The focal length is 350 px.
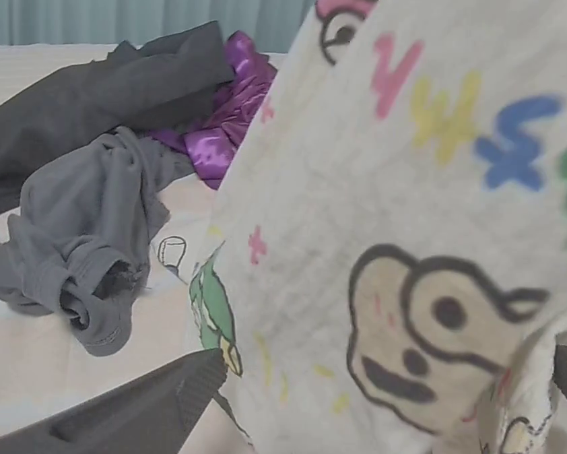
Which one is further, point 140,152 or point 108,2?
point 108,2

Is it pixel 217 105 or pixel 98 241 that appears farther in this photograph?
pixel 217 105

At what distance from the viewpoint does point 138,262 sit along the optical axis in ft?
0.787

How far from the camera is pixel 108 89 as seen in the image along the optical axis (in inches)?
11.48

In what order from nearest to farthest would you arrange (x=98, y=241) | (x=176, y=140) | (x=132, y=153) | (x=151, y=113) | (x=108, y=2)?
(x=98, y=241)
(x=132, y=153)
(x=151, y=113)
(x=176, y=140)
(x=108, y=2)

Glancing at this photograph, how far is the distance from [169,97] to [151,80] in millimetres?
23

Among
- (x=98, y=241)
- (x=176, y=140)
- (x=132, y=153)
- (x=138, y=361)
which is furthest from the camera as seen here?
(x=176, y=140)

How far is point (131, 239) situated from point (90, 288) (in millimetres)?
60

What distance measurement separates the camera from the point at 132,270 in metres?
0.211

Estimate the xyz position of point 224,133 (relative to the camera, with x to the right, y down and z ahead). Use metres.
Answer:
(-0.064, -0.097, 0.367)

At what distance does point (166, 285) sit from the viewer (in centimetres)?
23.6

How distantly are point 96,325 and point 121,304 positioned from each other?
22 millimetres

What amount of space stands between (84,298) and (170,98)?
0.208m

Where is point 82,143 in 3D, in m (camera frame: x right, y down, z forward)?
(-0.172, -0.064, 0.283)

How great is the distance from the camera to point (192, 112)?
354 mm

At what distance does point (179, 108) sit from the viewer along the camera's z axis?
0.337 metres

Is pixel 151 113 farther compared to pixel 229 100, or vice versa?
pixel 229 100

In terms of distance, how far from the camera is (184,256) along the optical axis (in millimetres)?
262

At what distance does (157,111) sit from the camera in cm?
32.2

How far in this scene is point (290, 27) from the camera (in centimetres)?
142.0

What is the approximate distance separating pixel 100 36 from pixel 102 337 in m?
1.381

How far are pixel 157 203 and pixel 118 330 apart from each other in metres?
0.126

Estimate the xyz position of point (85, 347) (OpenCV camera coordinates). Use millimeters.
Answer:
(-110, 67, 186)
